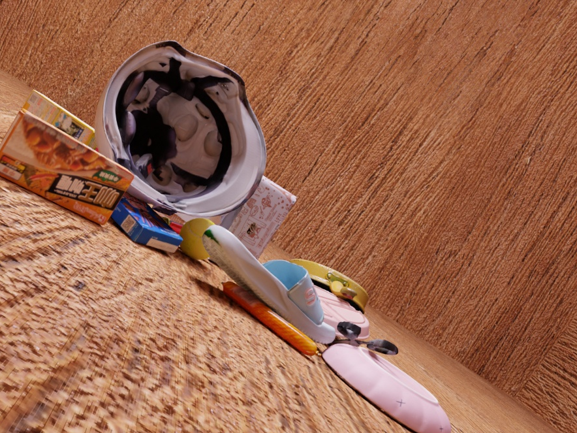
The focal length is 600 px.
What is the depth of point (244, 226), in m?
1.049
